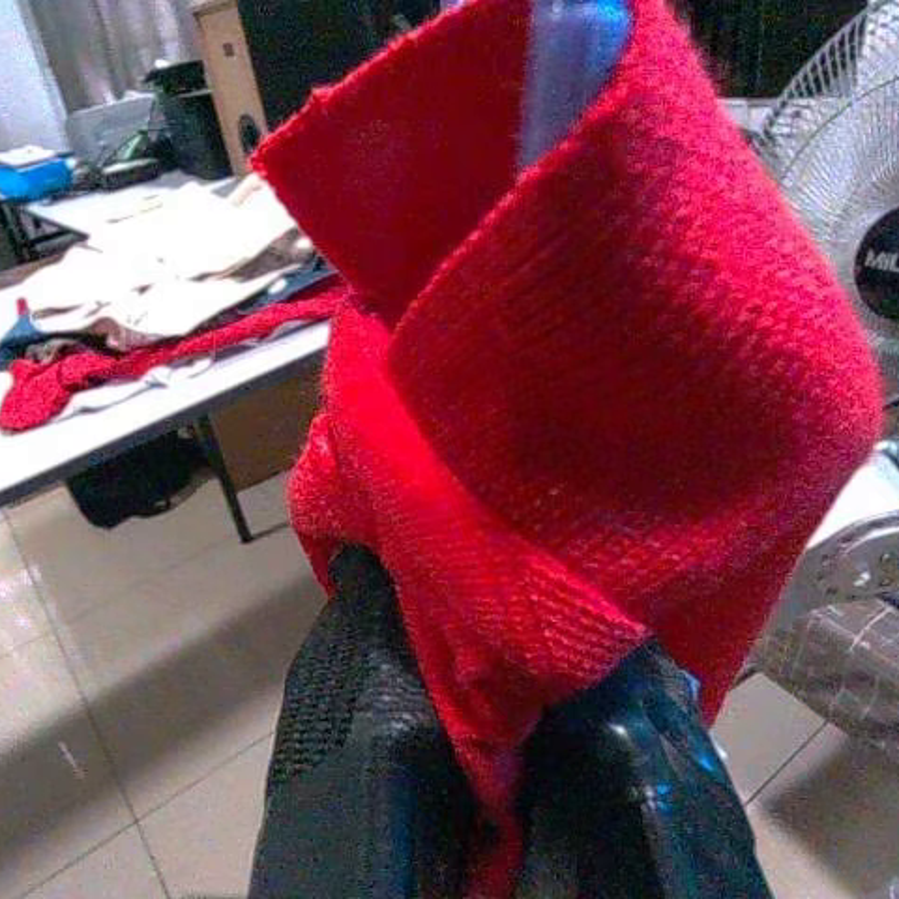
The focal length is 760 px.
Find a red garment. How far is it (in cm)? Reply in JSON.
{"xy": [598, 416], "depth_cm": 5.5}
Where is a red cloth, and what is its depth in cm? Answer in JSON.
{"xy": [44, 384], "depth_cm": 79.4}
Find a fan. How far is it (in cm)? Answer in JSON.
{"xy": [871, 141], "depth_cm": 60.5}
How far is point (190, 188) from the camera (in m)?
0.97
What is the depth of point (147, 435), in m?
0.74
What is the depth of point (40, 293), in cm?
86.1
